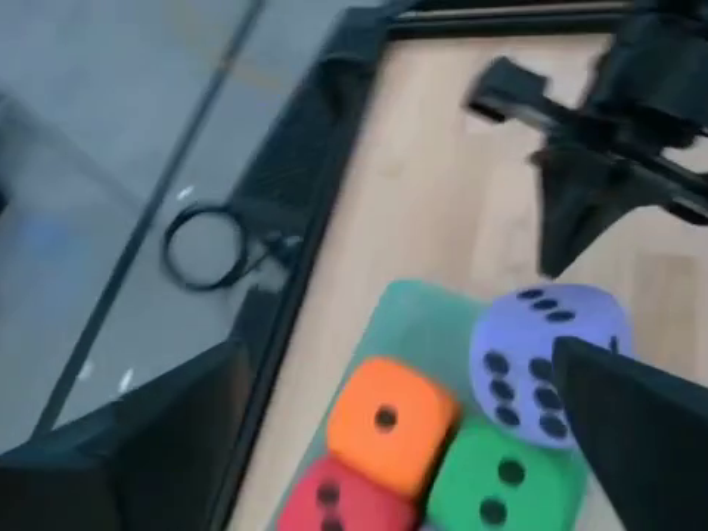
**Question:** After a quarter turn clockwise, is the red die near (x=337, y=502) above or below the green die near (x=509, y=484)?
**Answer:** Above

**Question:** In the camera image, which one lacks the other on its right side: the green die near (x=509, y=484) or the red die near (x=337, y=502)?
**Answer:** The green die

